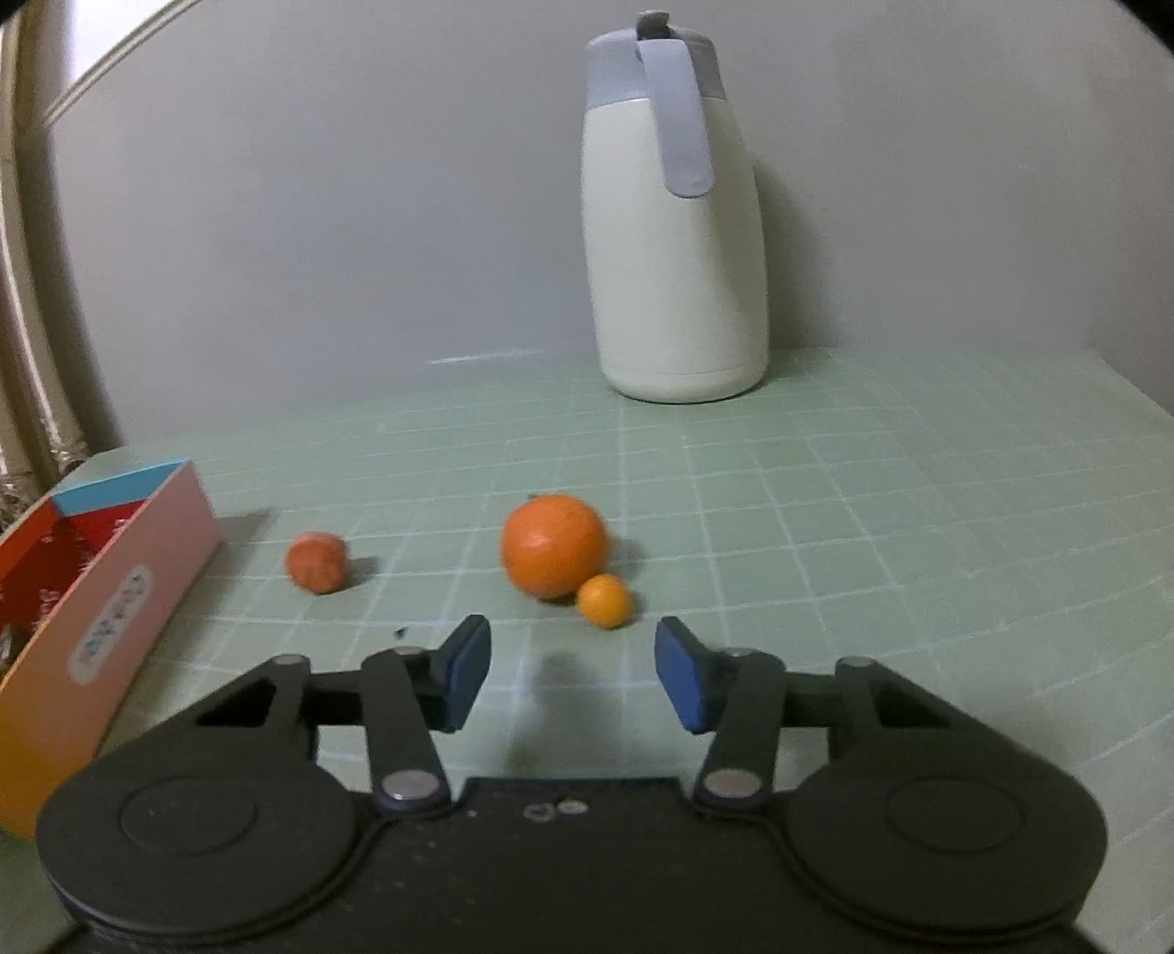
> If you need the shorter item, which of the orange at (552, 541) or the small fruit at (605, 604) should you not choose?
The orange.
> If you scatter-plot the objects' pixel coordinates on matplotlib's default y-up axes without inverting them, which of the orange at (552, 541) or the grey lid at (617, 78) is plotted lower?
The grey lid.
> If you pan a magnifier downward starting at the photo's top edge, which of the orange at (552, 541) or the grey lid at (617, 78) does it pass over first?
The grey lid.
